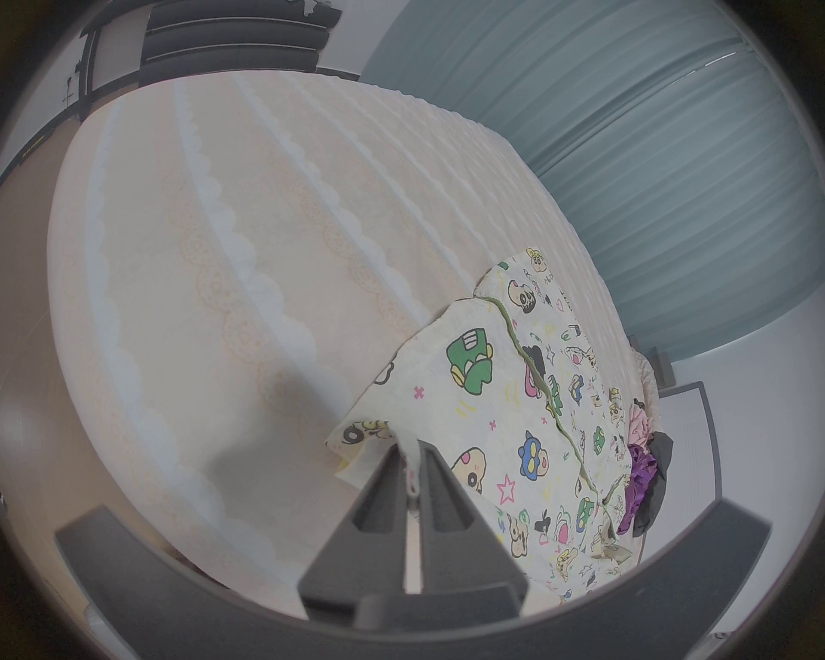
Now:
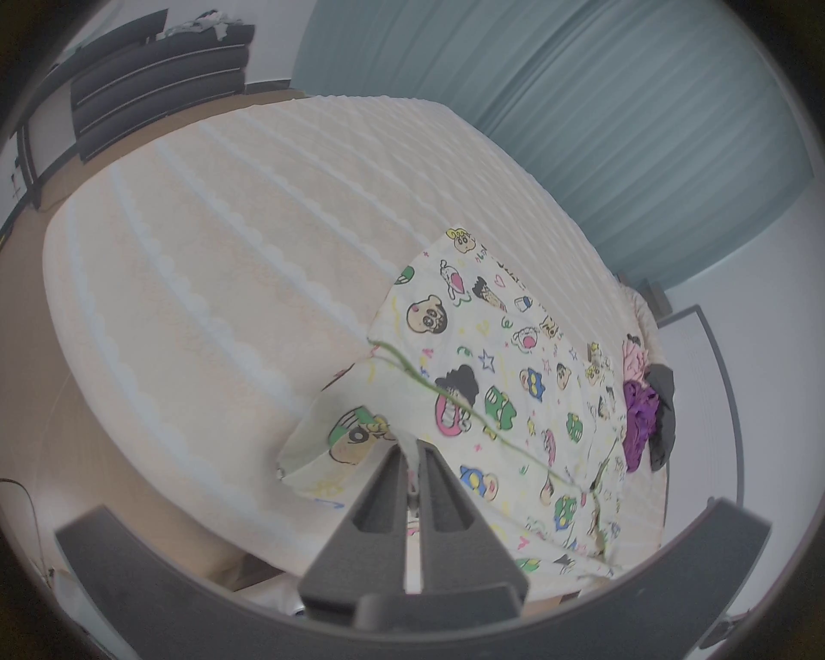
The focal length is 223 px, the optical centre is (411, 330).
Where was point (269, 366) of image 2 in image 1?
[325, 361]
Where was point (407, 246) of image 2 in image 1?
[482, 262]
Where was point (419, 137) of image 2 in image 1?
[487, 159]
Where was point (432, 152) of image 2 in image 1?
[498, 178]
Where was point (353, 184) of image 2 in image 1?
[435, 182]
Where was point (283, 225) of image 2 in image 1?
[364, 195]
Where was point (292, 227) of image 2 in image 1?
[374, 201]
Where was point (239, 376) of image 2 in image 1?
[278, 365]
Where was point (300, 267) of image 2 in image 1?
[379, 247]
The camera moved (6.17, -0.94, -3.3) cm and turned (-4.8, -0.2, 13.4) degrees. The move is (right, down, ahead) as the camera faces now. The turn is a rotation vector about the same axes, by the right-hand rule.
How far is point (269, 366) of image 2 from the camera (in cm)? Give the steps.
In image 1: (325, 361)
Lens distortion: too large to triangulate
Estimated depth ≈ 14.1 cm
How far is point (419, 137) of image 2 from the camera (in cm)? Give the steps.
In image 1: (487, 159)
Lens distortion: too large to triangulate
Estimated depth ≈ 44.0 cm
